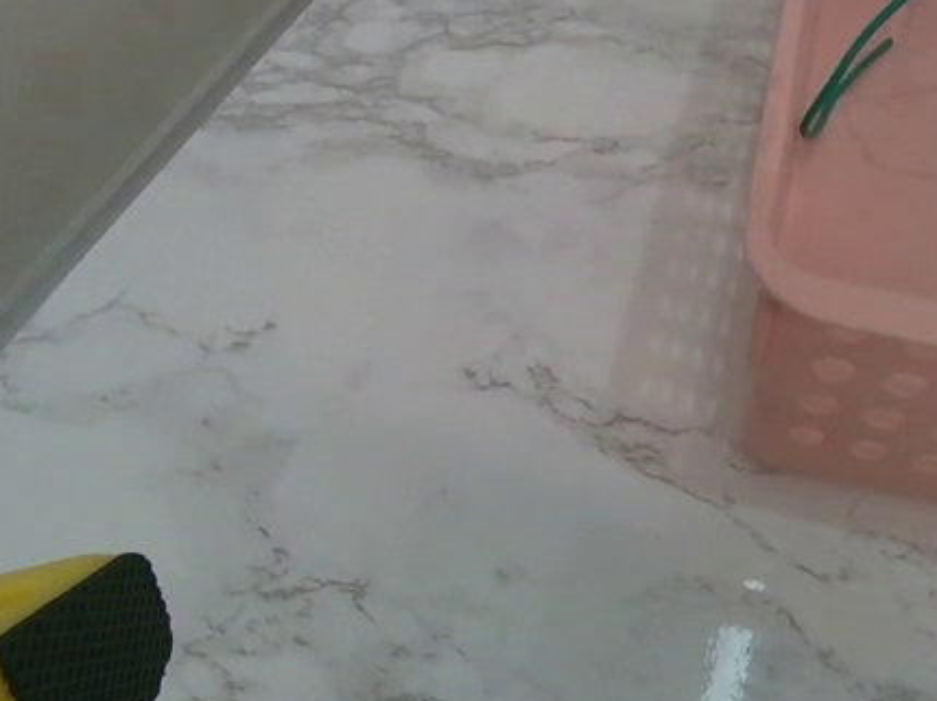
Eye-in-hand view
how much further forward from the jaw tips to the pink basket at (905, 313)
(Unit: metres) Roughly is fine.
~0.07 m.
Is the pink basket at (905, 313) right of the gripper or left of it?
Right.
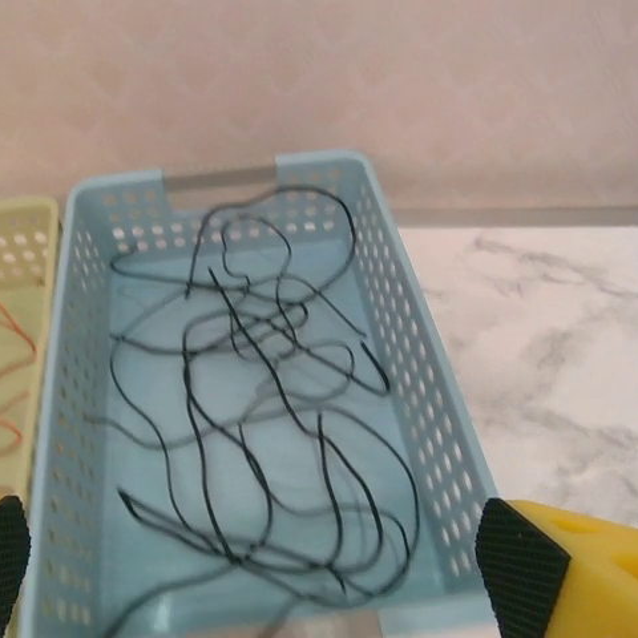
how much further forward from the jaw tips to the yellow-green basket at (37, 233)
(Unit: metres) Roughly is fine.
~0.30 m.
Is the yellow-green basket at (37, 233) right of the gripper or left of it?
Left.
